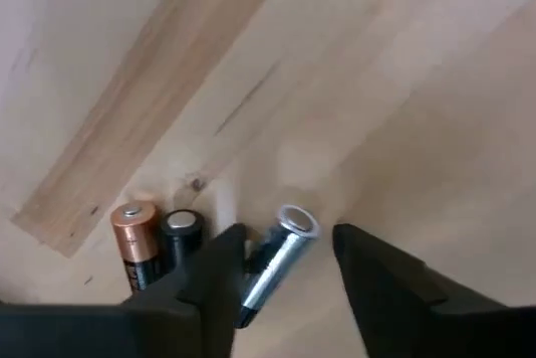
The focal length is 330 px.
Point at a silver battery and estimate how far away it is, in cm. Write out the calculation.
Location: (273, 260)
Edges: (251, 253), (283, 278)
Apparent size = sqrt((283 - 251)**2 + (278 - 253)**2) = 41 px
True size ~ 1.3 cm
Depth = focal length * true size / apparent size = 330 * 1.3 / 41 = 10.5 cm
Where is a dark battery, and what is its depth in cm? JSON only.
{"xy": [183, 238], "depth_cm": 9.8}
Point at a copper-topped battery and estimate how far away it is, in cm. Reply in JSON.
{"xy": [136, 244], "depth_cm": 10.0}
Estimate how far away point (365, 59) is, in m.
0.077
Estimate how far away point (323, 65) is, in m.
0.079
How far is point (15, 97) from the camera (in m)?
0.092
